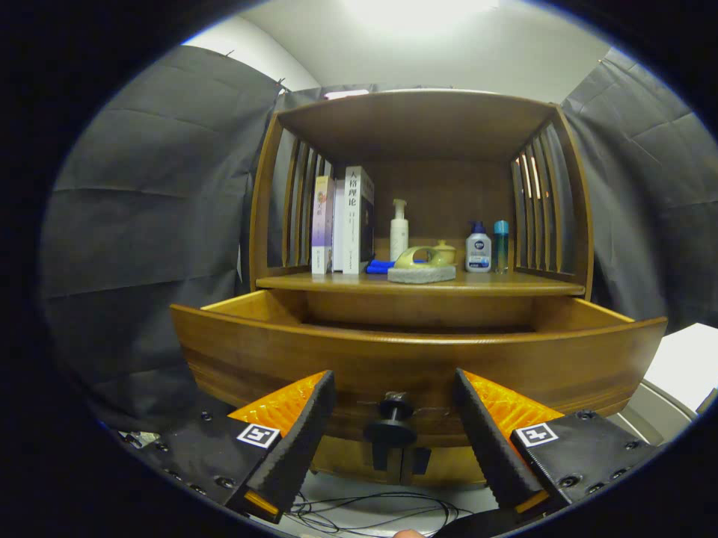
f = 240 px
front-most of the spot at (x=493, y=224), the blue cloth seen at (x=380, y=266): The blue cloth seen at (x=380, y=266).
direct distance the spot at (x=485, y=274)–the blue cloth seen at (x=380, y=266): 23.1 centimetres.
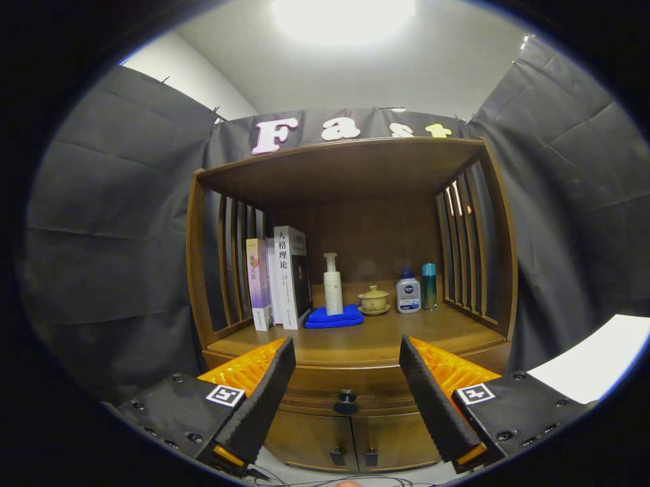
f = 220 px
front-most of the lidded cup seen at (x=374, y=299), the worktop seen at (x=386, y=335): The worktop.
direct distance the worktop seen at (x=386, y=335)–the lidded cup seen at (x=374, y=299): 14.6 centimetres.
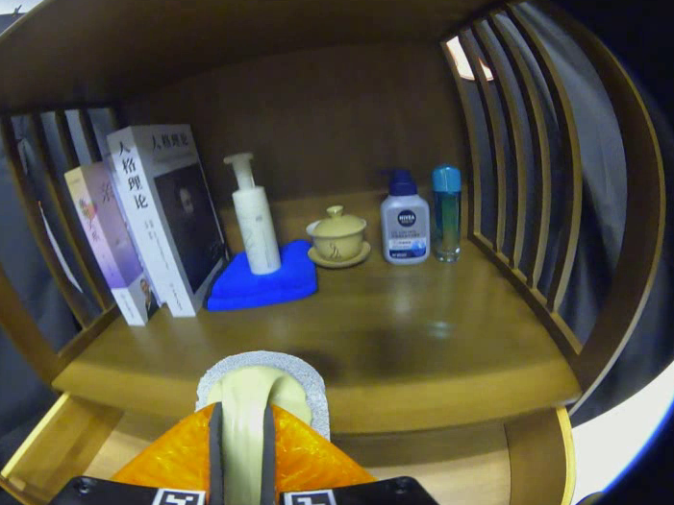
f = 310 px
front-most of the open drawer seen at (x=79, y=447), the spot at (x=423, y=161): The open drawer seen at (x=79, y=447).
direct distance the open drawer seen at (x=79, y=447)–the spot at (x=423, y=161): 63.0 centimetres.
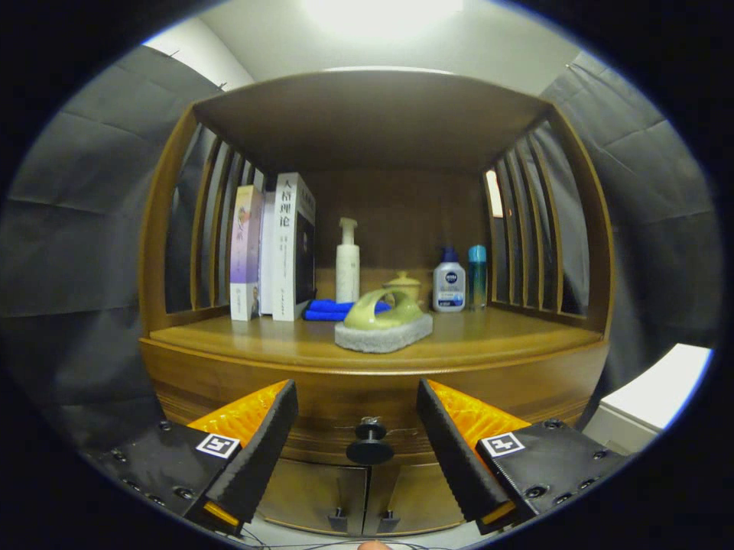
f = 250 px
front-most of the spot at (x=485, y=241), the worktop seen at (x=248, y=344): The worktop seen at (x=248, y=344).
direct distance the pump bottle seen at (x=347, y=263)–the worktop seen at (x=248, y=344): 25.4 centimetres.
